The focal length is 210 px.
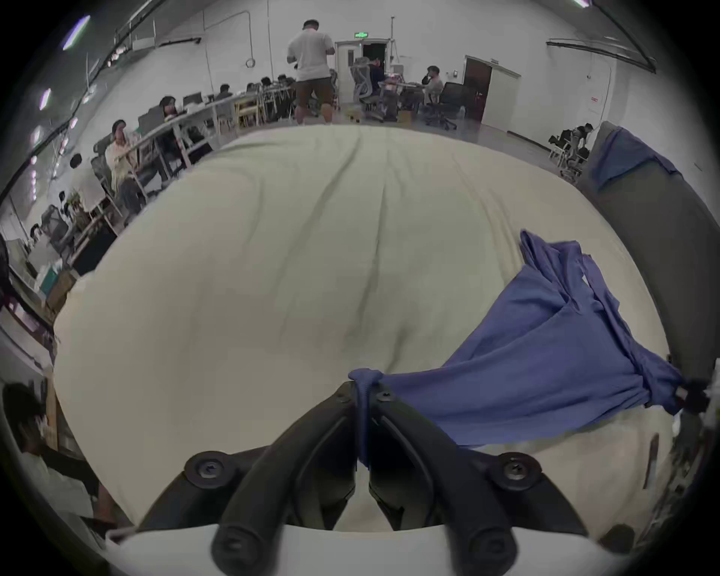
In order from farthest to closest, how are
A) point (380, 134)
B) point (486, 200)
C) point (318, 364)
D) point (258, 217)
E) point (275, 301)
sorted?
1. point (380, 134)
2. point (486, 200)
3. point (258, 217)
4. point (275, 301)
5. point (318, 364)

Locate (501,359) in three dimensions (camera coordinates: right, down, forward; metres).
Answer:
(0.158, 0.079, 0.197)

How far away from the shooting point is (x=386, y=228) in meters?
0.35

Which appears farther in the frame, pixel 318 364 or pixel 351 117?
pixel 351 117

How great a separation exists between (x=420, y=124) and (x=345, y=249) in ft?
13.72

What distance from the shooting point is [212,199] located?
43.8 cm

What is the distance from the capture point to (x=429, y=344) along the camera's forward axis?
0.23 meters

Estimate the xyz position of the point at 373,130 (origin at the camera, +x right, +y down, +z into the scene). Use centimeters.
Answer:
(5.8, -71.1, 78.9)

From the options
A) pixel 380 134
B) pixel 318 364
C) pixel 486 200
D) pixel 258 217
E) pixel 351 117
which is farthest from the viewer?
pixel 351 117

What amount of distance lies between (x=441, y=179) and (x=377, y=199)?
0.705 ft

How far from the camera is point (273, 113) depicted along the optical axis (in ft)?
10.94

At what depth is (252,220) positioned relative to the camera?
37.0cm

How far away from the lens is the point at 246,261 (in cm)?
30.7

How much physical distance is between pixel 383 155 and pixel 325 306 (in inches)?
20.97

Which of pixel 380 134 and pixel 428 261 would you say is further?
pixel 380 134

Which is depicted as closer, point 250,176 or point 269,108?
point 250,176

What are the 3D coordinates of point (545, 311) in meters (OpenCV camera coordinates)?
(0.273, 0.033, 0.236)

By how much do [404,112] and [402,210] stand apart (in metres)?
3.60

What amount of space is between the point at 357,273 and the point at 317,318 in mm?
85

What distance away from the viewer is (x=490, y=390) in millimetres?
165

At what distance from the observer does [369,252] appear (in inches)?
12.51

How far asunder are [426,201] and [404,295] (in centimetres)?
24.8

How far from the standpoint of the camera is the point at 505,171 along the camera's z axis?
1.983 ft
